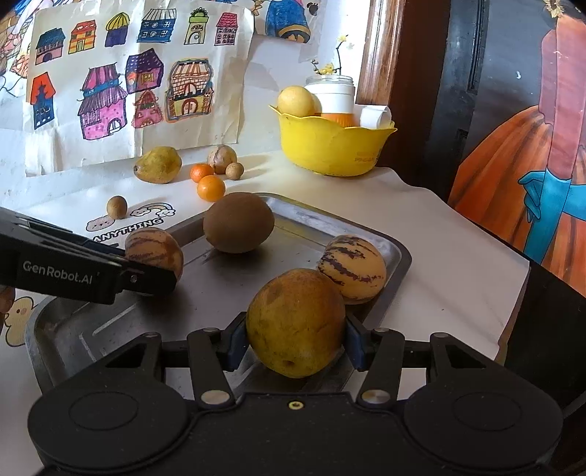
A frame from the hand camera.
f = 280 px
Query: I'm wondering how far the striped fruit at 351,261 is from the yellow-green fruit at 296,318. I need it in centimetres.
Result: It's about 8.2 cm.
Query: More than 10 cm wide: is that true of the brown round fruit at 238,222? (yes/no)
Result: no
Query: What is the direct line distance between the metal tray at 68,334 and the yellow bowl at 314,142? I need it in centimetres.
Result: 38.4 cm or so.
Query: I'm wondering whether the yellow-green fruit at 296,318 is less wide than 3 cm. (yes/no)
Result: no
